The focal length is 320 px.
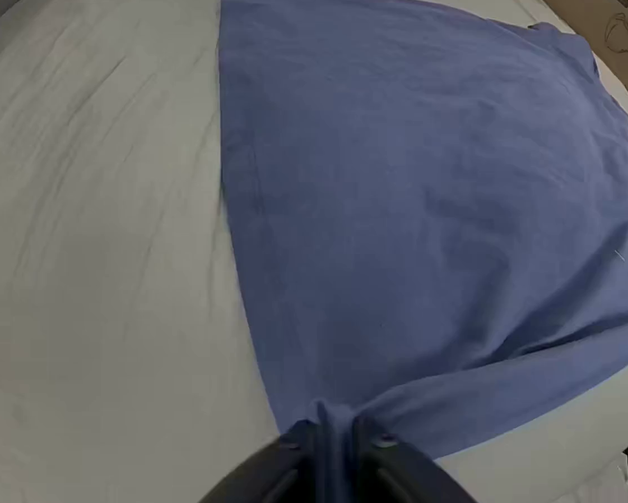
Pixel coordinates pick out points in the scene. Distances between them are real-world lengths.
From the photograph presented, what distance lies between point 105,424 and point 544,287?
0.286 meters

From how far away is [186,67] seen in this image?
218 mm

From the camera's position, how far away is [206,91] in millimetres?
210

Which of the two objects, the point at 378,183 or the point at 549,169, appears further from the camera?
the point at 549,169

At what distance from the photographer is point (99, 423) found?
0.430ft

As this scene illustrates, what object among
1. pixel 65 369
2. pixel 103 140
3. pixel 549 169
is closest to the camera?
pixel 65 369

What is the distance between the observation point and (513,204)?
7.89 inches

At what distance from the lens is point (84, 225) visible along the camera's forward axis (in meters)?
0.163

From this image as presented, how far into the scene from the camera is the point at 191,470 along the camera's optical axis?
0.130 metres

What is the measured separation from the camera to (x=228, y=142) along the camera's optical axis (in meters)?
0.198

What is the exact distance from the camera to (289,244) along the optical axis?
0.179m

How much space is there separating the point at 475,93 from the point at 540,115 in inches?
3.51

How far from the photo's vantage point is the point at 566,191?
0.724ft

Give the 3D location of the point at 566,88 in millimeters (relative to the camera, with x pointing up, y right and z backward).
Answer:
(239, 336, -312)

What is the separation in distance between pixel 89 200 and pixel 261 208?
0.111 metres

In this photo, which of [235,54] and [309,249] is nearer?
[309,249]

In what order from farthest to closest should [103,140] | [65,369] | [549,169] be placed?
1. [549,169]
2. [103,140]
3. [65,369]

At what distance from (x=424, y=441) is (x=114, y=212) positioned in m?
0.229

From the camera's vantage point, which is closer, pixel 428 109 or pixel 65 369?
pixel 65 369

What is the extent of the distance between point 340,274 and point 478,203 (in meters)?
0.109

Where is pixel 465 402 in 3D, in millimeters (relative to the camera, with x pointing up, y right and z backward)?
(-88, 90, -159)

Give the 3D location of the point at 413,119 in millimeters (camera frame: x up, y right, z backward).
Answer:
(102, 73, -222)

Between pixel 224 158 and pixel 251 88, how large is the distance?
6.7 centimetres
